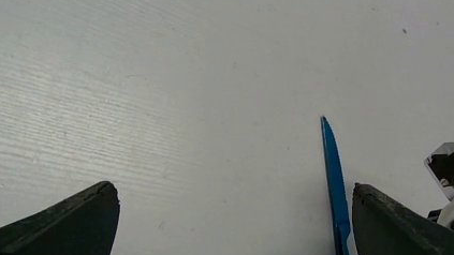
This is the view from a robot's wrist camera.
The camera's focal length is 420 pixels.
In this image, how far are the gripper's fingertips from the blue knife at 334,170 (centimetres)?
27.8 centimetres.
